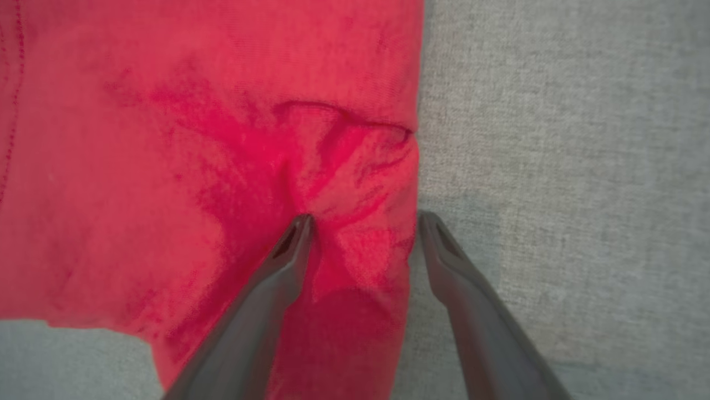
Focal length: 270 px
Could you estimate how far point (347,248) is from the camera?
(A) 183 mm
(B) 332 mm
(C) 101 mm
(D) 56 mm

(C) 101 mm

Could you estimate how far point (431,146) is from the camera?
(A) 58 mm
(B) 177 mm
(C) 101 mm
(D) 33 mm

(C) 101 mm

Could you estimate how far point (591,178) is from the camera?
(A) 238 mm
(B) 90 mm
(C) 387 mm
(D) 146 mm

(B) 90 mm

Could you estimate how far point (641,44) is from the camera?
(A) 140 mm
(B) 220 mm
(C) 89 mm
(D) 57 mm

(C) 89 mm

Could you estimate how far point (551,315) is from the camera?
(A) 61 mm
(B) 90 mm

(B) 90 mm

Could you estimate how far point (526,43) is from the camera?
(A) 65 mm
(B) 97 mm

(B) 97 mm

